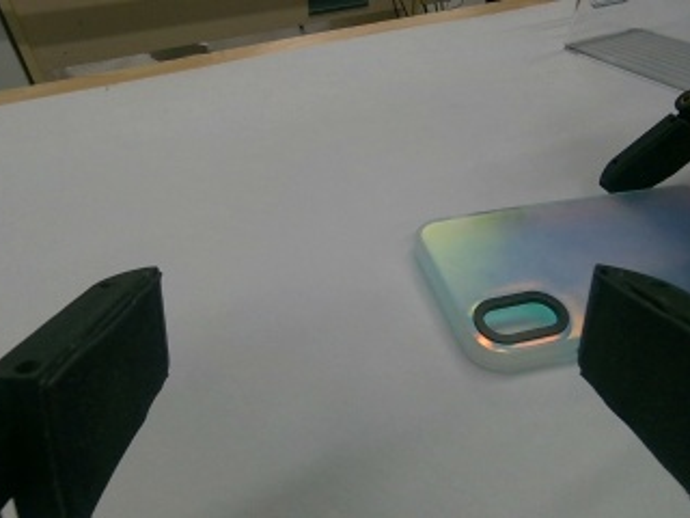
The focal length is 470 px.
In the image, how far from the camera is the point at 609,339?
8.9 centimetres

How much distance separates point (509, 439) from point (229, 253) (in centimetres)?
13.2

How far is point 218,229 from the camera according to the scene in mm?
218

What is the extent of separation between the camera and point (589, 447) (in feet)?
0.46

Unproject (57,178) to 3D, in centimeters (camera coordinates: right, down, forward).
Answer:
(-16.1, -4.5, 25.3)

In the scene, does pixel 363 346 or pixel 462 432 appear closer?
pixel 462 432

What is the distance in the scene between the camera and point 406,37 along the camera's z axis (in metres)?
0.43

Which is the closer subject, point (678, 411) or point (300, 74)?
point (678, 411)

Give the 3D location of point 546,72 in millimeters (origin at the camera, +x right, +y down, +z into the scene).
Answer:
(153, -142, 362)

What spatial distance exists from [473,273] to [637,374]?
0.350 feet

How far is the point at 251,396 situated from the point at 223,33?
1.43m

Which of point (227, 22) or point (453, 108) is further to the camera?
point (227, 22)

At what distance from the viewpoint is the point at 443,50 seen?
15.80 inches

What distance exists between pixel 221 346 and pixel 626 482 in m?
0.13

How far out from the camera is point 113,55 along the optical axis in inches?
49.28

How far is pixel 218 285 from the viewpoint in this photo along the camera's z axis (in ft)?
0.63

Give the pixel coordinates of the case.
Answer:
[600, 260]

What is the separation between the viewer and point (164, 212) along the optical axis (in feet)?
0.75
